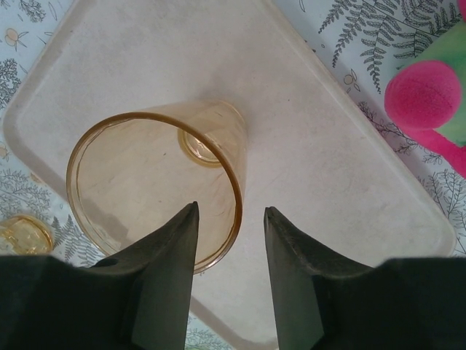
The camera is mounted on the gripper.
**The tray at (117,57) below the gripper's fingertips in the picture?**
No.

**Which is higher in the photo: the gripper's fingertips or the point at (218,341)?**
The gripper's fingertips.

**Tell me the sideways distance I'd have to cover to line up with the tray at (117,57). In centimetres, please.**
Left 10.0 cm.

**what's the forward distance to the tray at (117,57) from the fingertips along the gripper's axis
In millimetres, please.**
152 mm.

